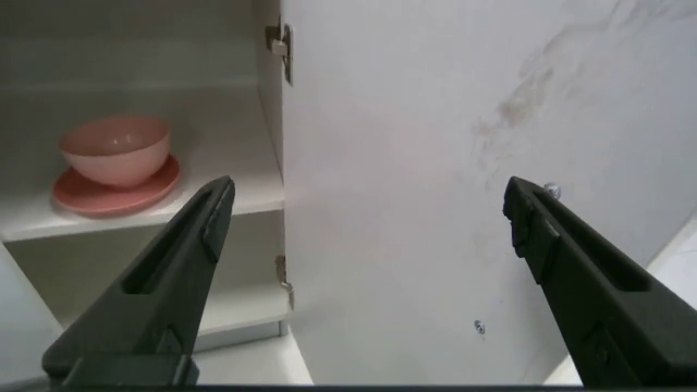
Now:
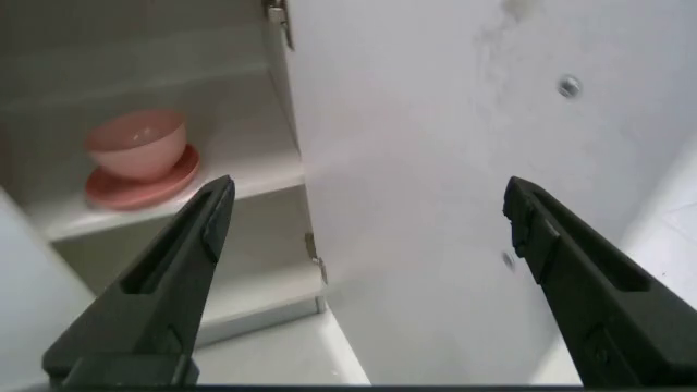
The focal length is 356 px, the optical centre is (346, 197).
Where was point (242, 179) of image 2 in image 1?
hidden
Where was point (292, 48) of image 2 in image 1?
[290, 83]
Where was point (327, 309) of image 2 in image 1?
[289, 333]
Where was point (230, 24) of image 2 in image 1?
[225, 37]
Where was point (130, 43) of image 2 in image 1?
[119, 41]
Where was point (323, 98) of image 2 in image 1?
[315, 135]
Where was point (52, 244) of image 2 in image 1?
[8, 246]
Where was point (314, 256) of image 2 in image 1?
[283, 280]
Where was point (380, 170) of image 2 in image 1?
[364, 216]
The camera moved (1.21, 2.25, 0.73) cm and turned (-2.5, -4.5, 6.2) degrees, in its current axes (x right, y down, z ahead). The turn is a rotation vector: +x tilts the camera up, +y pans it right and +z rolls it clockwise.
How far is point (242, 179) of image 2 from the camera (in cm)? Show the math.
Match in image 1: hidden, so can't triangulate
Estimated depth ≈ 54.1 cm
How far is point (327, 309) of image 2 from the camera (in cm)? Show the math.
Match in image 1: (289, 333)
Lens distortion: small
With the camera's turn undone = (289, 333) rotated by (2.5, 4.5, -6.2) degrees = (332, 318)
Disparity in y = 318 − 309 = 9 px, too small to triangulate
Estimated depth ≈ 82.6 cm
